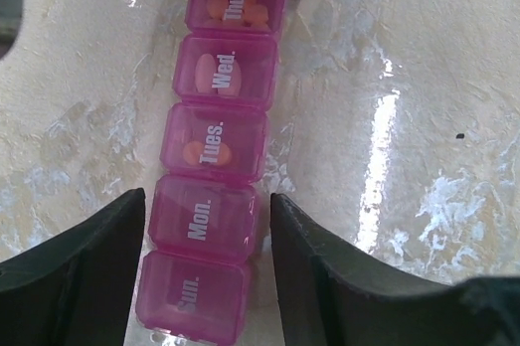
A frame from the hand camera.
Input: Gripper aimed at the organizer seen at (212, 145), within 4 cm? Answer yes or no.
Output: yes
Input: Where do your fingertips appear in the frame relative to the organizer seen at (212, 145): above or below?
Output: below
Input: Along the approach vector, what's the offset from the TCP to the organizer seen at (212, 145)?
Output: 13 mm
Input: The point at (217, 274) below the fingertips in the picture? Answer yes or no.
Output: yes
